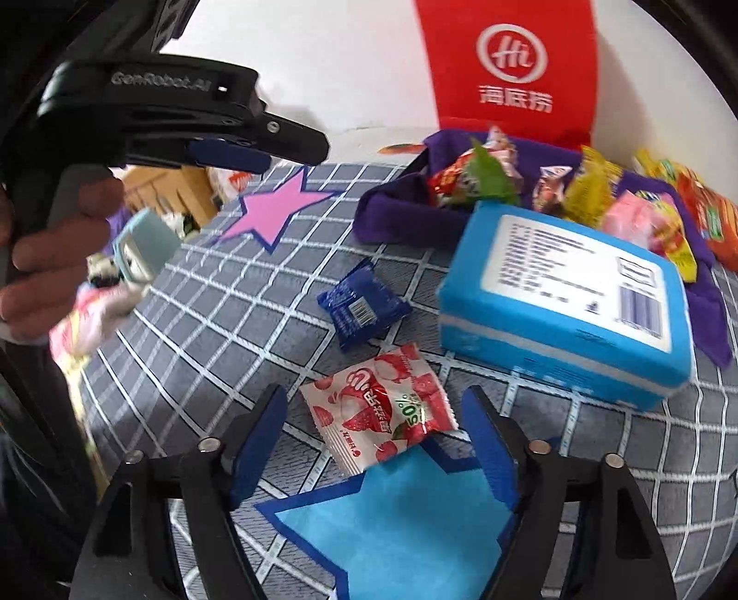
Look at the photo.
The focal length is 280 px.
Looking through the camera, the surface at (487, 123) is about 11.7 in away.
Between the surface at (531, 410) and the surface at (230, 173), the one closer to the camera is the surface at (531, 410).
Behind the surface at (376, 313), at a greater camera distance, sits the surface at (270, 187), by 7.4 in.
